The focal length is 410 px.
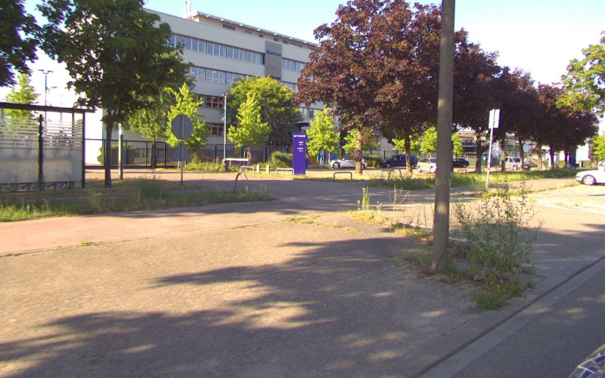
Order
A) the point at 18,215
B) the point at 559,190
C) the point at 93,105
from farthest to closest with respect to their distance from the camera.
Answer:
the point at 559,190
the point at 93,105
the point at 18,215

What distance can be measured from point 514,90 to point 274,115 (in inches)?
1035

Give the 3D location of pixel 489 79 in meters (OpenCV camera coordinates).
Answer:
(13.93, -7.97, 32.27)

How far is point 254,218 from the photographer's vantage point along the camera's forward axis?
8.74m

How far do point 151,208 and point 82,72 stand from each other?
219 inches

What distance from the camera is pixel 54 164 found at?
14.4 metres

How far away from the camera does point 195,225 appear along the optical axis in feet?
25.5

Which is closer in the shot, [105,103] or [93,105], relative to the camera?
[105,103]

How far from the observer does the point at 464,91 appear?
3231 centimetres

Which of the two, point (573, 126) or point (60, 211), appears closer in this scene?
point (60, 211)

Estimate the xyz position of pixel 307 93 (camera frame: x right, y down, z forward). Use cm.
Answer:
(26, -554, 2469)

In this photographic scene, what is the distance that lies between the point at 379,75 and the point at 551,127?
3509 centimetres

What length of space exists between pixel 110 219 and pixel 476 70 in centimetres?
3281

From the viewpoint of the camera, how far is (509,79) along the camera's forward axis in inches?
1496

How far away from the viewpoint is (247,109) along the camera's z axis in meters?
38.3

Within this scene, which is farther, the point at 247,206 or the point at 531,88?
the point at 531,88

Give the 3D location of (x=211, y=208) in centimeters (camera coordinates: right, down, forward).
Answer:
(-216, 44, 963)

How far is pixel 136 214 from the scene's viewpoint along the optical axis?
27.9ft

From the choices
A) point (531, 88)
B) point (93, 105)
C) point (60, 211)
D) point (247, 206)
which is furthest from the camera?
point (531, 88)

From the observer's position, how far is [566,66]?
3065 centimetres

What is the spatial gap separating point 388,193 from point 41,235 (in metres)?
11.3

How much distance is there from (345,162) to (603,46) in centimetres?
2395

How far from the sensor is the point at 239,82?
54244 mm
